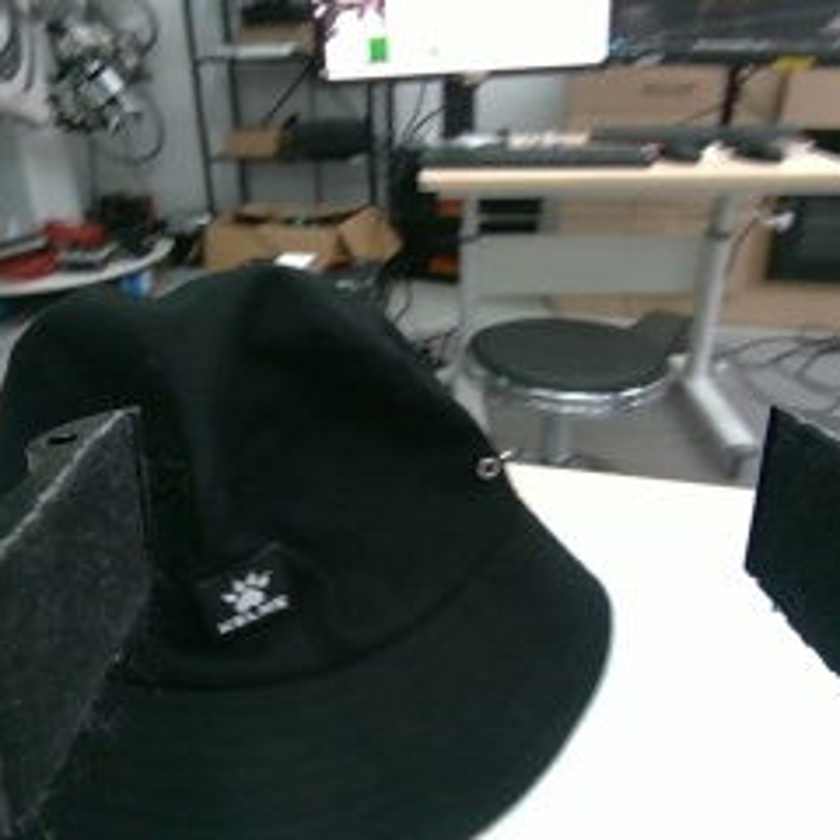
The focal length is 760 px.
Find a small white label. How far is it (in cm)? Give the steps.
Location: (253, 596)
Edge pixels: (205, 611), (285, 575)
Size in the image = √((285 − 205)² + (611 − 575)²) = 88 px
Physical size ≈ 2.8 cm
Distance from the camera = focal length × physical size ÷ size in the image = 760 × 2.8 ÷ 88 = 24.2 cm
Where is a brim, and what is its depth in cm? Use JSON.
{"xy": [453, 698], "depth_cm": 27.1}
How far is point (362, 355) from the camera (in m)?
0.282
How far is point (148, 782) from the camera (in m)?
0.250
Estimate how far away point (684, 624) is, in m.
0.337
